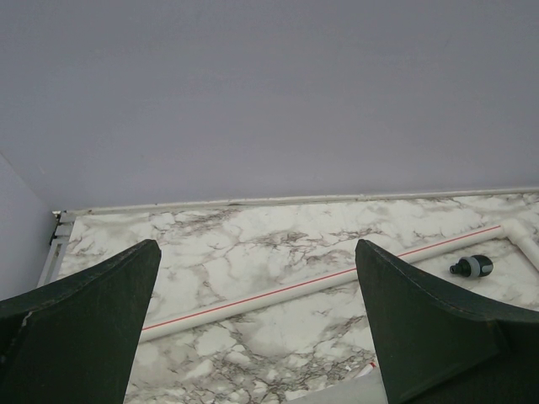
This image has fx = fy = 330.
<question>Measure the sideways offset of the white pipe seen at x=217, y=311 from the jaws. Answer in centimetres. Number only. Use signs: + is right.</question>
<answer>-7.8</answer>
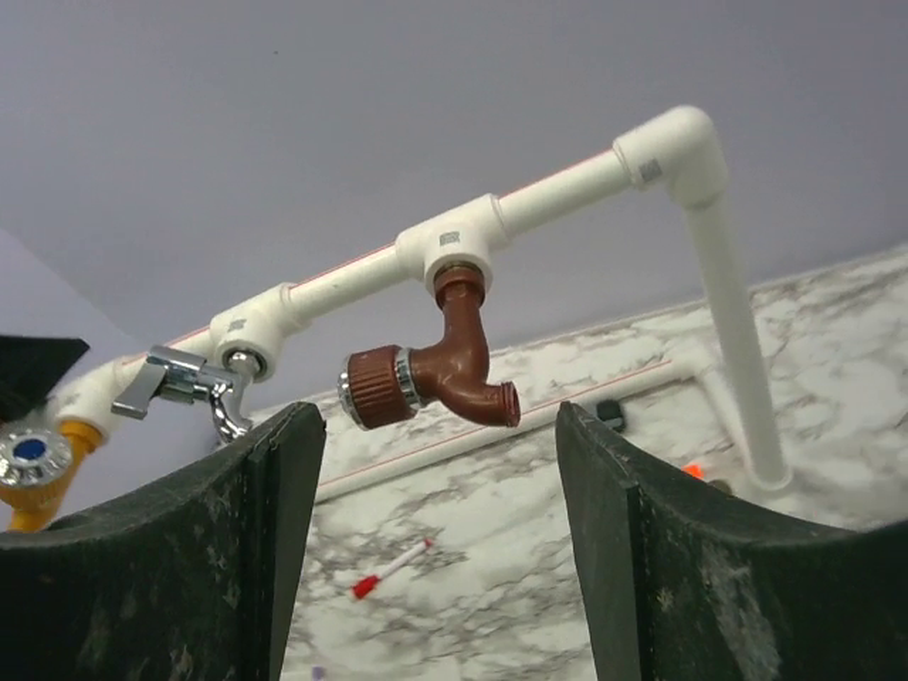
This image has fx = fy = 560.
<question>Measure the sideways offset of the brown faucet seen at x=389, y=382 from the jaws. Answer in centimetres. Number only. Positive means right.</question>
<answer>-2.5</answer>
